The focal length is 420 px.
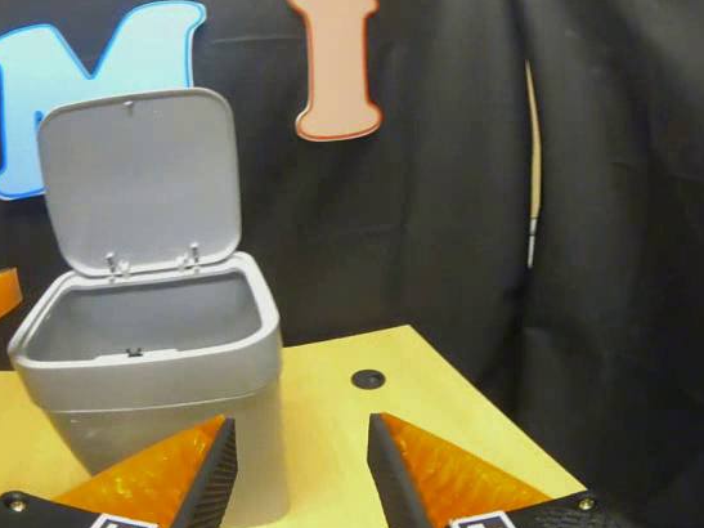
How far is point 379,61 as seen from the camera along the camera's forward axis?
596 millimetres

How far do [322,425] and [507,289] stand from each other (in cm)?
45.5

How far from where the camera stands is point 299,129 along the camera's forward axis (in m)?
0.585

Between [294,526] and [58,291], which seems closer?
[58,291]

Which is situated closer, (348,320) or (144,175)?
(144,175)

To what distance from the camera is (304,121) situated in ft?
1.911

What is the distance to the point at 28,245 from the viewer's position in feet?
1.567

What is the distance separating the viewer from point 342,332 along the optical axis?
0.774 meters

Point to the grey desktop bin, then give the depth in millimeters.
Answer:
[157,376], 220 millimeters

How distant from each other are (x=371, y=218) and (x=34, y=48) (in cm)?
63.0

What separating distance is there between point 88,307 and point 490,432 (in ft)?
1.781

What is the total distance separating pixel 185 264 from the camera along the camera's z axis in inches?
15.77

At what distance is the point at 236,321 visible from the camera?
448 mm

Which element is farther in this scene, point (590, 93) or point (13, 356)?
point (590, 93)

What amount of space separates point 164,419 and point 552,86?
72.2cm

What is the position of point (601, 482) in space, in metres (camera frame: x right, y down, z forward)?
(0.545, 0.520, 0.631)

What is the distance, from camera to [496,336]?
32.51 inches

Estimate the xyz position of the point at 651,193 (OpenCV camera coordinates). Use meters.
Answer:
(0.458, -0.110, 0.492)
